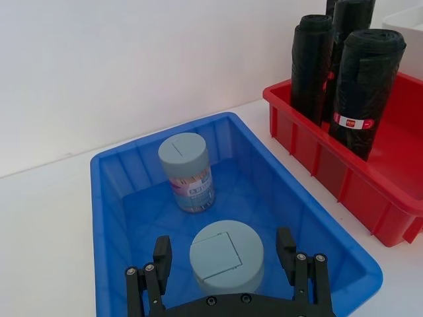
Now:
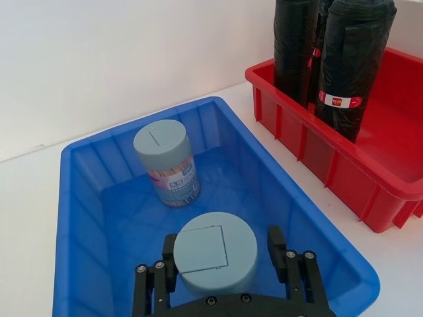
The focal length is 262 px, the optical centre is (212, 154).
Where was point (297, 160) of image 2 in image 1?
[311, 175]
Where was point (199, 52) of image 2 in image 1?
[218, 71]
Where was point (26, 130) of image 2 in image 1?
[57, 139]
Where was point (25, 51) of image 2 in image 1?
[63, 68]
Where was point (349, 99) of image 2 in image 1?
[362, 121]
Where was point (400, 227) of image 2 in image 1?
[410, 242]
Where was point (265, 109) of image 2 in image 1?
[280, 127]
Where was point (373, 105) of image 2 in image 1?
[383, 125]
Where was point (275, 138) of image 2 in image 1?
[290, 154]
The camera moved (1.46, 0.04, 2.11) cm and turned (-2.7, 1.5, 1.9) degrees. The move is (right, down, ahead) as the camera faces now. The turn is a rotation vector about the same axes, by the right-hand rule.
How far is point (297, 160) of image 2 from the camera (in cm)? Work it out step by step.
Match in image 1: (311, 175)
Lens distortion: small
Without the rotation = (311, 175) rotated by (2.7, -1.5, -1.9) degrees = (303, 159)
Shift in x = 303 − 297 = 6 px, too small to triangulate
Depth by eye ≈ 30.1 cm
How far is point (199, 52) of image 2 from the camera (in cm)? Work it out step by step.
Match in image 1: (218, 71)
Lens distortion: small
Without the rotation = (218, 71) rotated by (2.7, -1.5, -1.9) degrees = (208, 57)
Shift in x = 208 − 199 = 9 px, too small to triangulate
Depth by eye ≈ 38.9 cm
